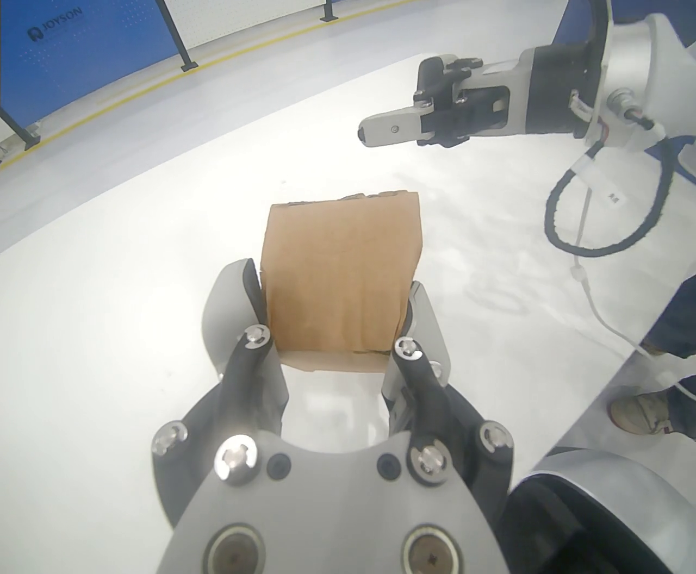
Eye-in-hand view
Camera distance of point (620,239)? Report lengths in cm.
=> 28.1 cm
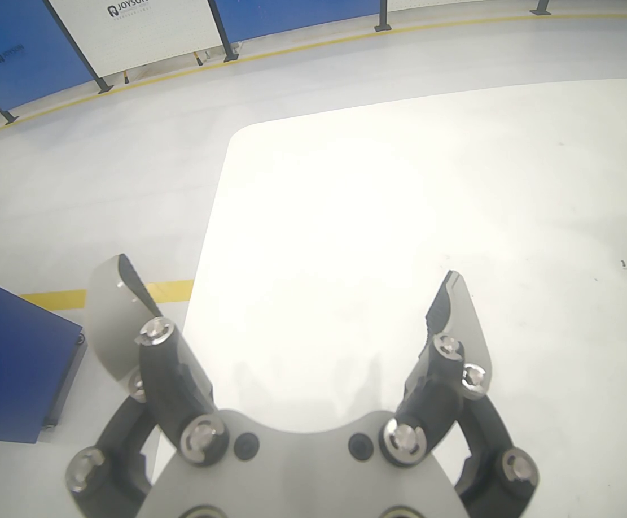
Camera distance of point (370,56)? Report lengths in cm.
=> 212.4 cm
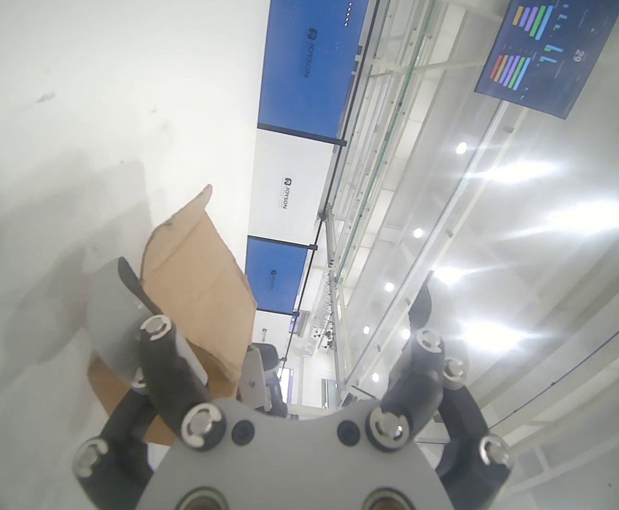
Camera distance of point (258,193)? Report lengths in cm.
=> 311.8 cm
